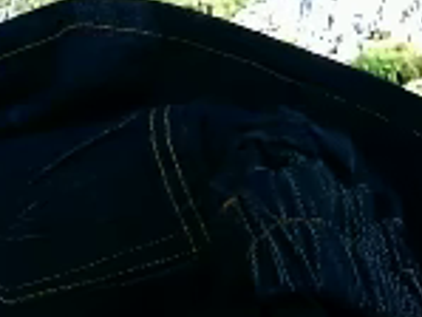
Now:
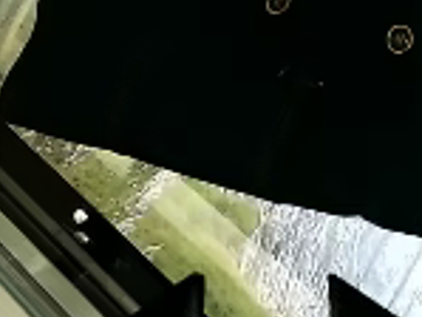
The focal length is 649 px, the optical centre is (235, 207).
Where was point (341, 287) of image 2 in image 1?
on the gripper
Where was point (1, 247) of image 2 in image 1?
out of view
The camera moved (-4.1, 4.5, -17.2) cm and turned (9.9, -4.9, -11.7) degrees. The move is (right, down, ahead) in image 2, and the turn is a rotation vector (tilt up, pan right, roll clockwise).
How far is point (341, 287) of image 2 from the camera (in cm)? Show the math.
Same point in image 1: it moves with the camera, so can't triangulate
Estimated depth ≈ 15.7 cm
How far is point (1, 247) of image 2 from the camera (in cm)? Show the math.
Same point in image 1: out of view, so can't triangulate
Estimated depth ≈ 62.6 cm
